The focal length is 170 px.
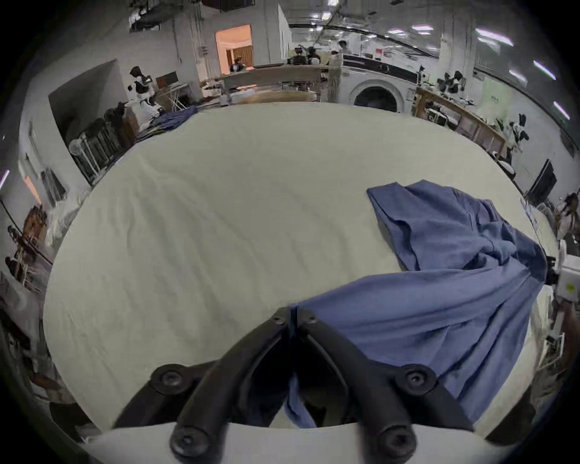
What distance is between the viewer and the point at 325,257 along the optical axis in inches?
7.40

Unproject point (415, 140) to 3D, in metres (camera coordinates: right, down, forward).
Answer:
(0.407, -0.299, 0.408)

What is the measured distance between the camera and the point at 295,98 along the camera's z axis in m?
1.197

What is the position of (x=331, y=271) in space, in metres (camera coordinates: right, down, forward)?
(0.045, 0.041, 0.178)

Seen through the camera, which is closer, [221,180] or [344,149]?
[221,180]

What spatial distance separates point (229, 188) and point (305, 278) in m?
0.188

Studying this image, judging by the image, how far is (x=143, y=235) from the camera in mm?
211

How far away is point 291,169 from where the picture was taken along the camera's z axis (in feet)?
0.941

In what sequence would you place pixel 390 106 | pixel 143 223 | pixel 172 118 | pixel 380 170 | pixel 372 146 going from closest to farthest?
pixel 143 223 → pixel 380 170 → pixel 372 146 → pixel 172 118 → pixel 390 106

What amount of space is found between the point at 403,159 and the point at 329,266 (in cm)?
33.6

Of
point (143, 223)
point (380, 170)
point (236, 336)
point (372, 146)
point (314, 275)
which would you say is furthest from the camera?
point (372, 146)

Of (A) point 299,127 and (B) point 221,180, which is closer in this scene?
(B) point 221,180

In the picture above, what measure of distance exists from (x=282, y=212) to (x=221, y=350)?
0.589 ft

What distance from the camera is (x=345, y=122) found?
0.454 meters

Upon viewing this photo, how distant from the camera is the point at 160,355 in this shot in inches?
4.70

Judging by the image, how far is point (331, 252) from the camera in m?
0.191

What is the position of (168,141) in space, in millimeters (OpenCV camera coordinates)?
(-420, -313, 439)

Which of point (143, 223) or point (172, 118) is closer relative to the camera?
point (143, 223)

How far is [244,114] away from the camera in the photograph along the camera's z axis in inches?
20.90

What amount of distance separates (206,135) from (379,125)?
559 millimetres

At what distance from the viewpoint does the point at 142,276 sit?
172mm

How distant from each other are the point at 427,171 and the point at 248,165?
0.397 meters

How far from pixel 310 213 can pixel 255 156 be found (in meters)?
0.185
